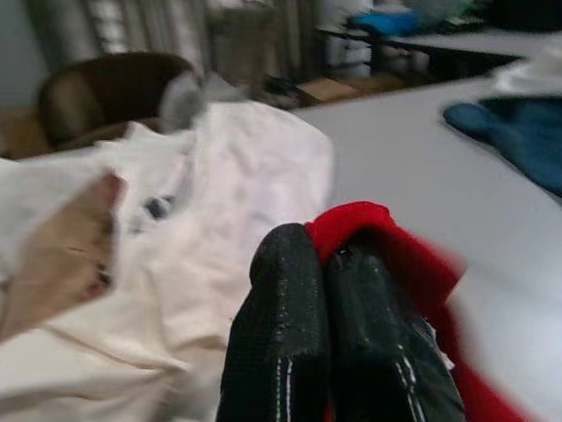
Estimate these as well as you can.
Find out if the surface at (138,396) is farther than 40 centimetres from the camera
Yes or no?
no
What depth does the camera see the red cloth seen at (359,223) at?
8.2 centimetres
Does the surface at (198,379) sit beyond the 40 centimetres mark from the camera? Yes or no?
no
Can you estimate how far the surface at (198,379) is from the red cloth seen at (359,223)?
19.9 centimetres
How far is the surface at (28,315) from where the picture was taken?
26.1 centimetres
Say how far the surface at (138,396) is from the surface at (432,288).
19.7 centimetres
